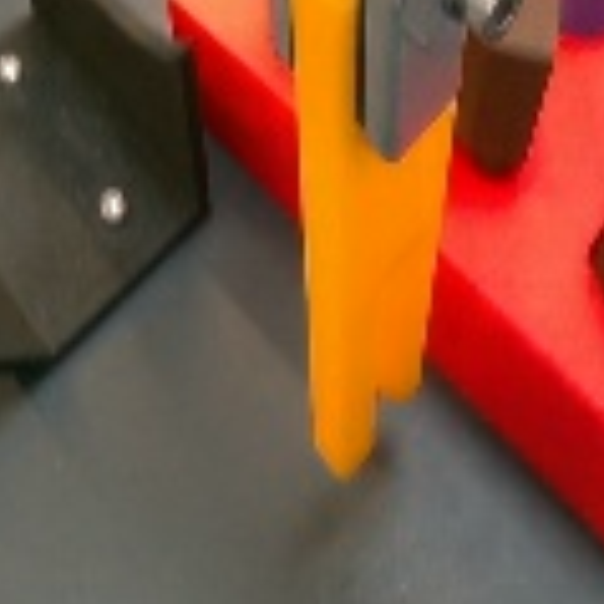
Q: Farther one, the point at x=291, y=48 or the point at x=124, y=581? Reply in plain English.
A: In terms of distance to the camera, between the point at x=291, y=48 and the point at x=124, y=581 the larger belongs to the point at x=124, y=581.
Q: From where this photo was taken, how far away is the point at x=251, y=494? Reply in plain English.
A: Seen from the camera, the point at x=251, y=494 lies at a depth of 28.2 cm.
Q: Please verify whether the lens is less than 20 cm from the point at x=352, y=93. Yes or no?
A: Yes
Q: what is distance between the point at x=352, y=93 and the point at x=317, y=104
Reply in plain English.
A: In the real scene, the point at x=352, y=93 and the point at x=317, y=104 are separated by 0.9 cm, point to point.
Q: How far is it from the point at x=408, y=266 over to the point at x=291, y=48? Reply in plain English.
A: The direct distance between the point at x=408, y=266 and the point at x=291, y=48 works out to 6.4 cm.
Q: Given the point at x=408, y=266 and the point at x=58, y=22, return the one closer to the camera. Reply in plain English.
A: Looking at the point at x=408, y=266 and the point at x=58, y=22, what sits nearer the lens is the point at x=408, y=266.
